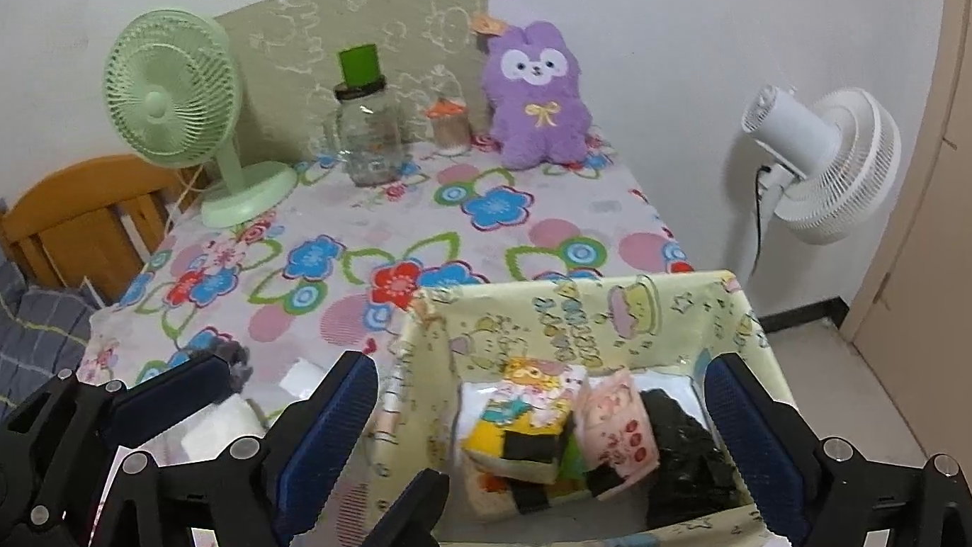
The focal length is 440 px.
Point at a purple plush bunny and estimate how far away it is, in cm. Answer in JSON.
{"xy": [541, 121], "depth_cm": 55.0}
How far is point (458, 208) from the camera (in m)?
0.50
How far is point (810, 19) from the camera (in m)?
0.64
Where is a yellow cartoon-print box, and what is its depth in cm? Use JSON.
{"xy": [667, 322], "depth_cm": 26.0}
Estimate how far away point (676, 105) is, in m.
0.72
